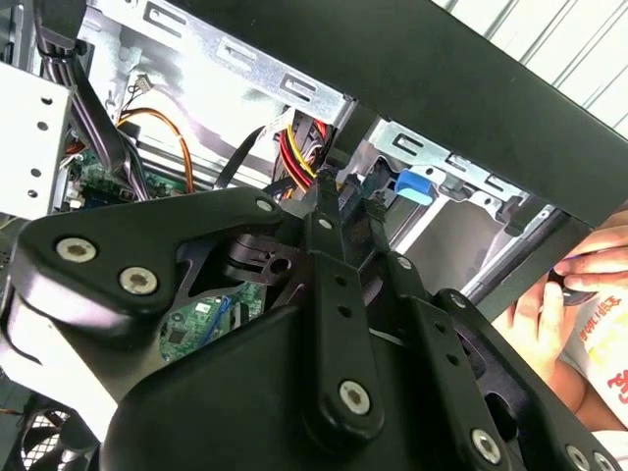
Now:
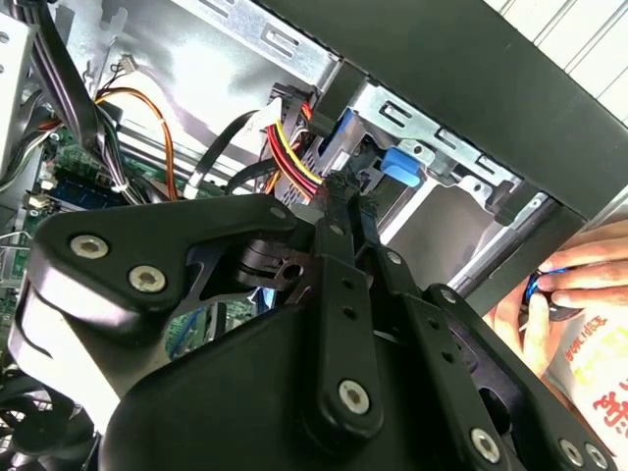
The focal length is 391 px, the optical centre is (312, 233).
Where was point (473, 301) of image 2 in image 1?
[485, 305]
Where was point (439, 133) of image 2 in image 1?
[449, 159]
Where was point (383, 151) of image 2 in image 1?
[396, 174]
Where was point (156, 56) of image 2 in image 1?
[169, 73]
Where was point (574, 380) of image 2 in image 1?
[588, 359]
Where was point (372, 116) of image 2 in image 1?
[386, 147]
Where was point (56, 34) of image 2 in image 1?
[86, 81]
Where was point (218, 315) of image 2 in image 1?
[241, 315]
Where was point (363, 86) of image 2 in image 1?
[377, 122]
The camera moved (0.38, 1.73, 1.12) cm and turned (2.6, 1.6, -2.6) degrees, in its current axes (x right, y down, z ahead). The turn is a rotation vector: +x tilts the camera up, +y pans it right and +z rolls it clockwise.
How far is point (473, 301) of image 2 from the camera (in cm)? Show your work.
In image 1: (485, 305)
Lens distortion: small
With the camera's turn undone = (485, 305) rotated by (-2.6, -1.6, 2.6) degrees = (470, 330)
Shift in y = 330 - 301 = 29 px
Pixels from centre = 330 - 233 = 97 px
Depth = (focal length * move down - pixels from centre * move ahead) / shift = (391 * 1.73 - 97 * 1.12) / 29 = (676.43 - 108.64) / 29 = 567.79 / 29 = 19.6 cm
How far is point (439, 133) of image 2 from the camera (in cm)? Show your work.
In image 1: (449, 159)
Lens distortion: small
With the camera's turn undone = (449, 159) rotated by (-2.6, -1.6, 2.6) degrees = (439, 184)
Shift in y = 184 - 133 = 51 px
Pixels from centre = 184 - 233 = -49 px
Depth = (focal length * move down - pixels from centre * move ahead) / shift = (391 * 1.73 - (-49) * 1.12) / 51 = (676.43 - (-54.88)) / 51 = 731.31 / 51 = 14.3 cm
